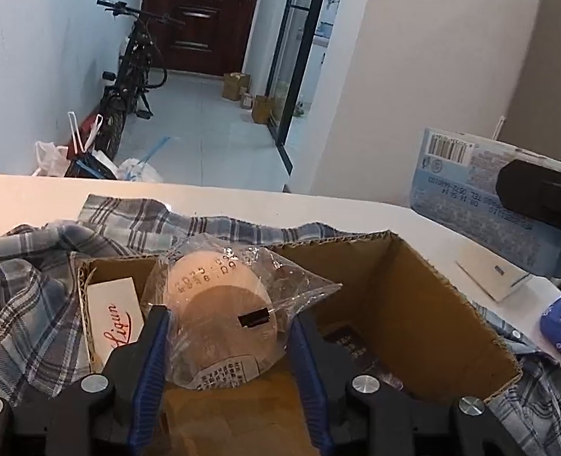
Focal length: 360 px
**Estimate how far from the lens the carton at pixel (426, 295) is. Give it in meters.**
0.2m

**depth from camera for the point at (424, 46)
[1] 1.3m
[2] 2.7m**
1

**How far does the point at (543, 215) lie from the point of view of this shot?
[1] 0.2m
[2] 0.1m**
2

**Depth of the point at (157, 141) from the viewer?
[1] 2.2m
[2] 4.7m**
1

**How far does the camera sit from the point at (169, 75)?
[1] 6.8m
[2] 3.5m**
2

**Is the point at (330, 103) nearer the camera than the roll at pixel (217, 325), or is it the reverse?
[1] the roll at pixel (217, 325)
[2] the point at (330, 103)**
1

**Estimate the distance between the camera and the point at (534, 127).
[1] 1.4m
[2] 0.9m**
1

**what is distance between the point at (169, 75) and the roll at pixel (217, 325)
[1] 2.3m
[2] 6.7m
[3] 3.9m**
3

